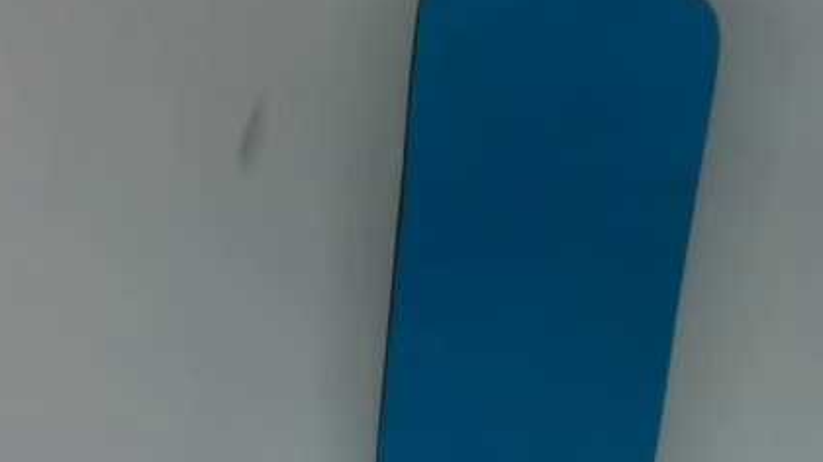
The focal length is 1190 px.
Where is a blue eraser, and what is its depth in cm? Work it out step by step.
Location: (545, 269)
Edges: (395, 255), (681, 283)
Span in the image = sqrt((681 - 395)^2 + (283 - 255)^2) = 287 px
True span: about 4.9 cm
Depth = focal length * true span / span in the image = 1190 * 4.9 / 287 = 20.3 cm
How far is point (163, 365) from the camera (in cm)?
20.8
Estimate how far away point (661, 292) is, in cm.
20.2
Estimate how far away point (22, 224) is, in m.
0.198
